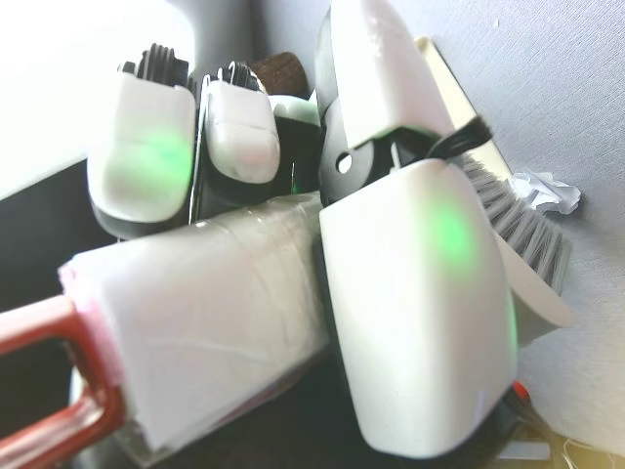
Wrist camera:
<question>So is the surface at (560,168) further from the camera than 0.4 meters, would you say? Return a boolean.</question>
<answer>false</answer>
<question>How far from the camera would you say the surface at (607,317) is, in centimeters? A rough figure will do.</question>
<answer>20</answer>
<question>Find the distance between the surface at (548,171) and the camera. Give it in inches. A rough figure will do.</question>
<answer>7</answer>
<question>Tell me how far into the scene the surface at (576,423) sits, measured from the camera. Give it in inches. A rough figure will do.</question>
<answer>11</answer>
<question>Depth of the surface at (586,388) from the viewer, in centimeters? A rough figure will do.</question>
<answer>25</answer>
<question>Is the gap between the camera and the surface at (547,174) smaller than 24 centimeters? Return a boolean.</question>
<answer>true</answer>
